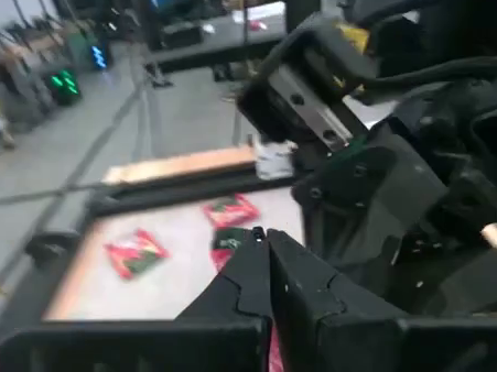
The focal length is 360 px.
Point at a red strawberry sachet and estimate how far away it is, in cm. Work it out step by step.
Pixel: (136, 252)
Endpoints: (112, 264), (156, 242)
Size in pixels = sqrt((156 - 112)^2 + (264 - 242)^2) = 49 px
True size: about 6.5 cm
Distance = focal length * true size / size in pixels = 360 * 6.5 / 49 = 47.8 cm
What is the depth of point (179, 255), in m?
0.469
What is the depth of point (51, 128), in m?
3.940
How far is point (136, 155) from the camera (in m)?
2.912
